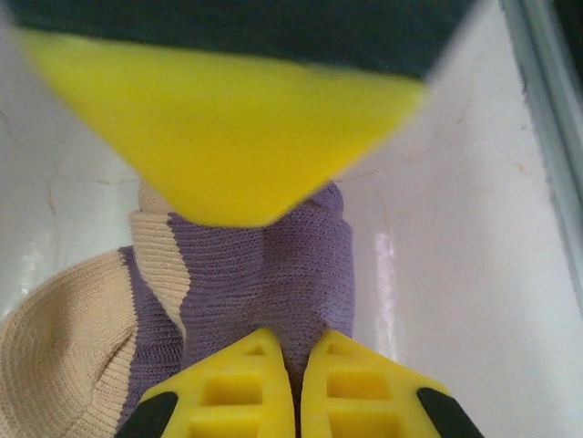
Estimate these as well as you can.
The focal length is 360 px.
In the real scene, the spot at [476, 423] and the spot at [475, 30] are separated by twenty-two centimetres, point to point.
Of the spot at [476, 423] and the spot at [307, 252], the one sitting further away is the spot at [476, 423].
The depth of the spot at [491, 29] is twenty-two centimetres.
